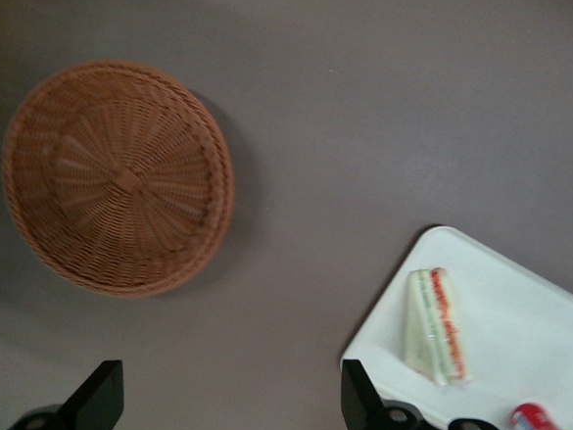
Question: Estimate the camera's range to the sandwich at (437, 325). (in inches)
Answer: 19.1 in from the camera.

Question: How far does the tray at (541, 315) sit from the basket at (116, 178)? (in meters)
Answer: ~0.611 m

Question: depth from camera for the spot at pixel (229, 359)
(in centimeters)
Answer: It's 55.9 cm away.

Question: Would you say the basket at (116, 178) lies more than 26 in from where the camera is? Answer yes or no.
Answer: No

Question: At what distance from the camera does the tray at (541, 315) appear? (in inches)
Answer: I'd estimate 20.8 in.

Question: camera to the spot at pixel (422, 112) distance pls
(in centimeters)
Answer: The depth is 48.4 cm.

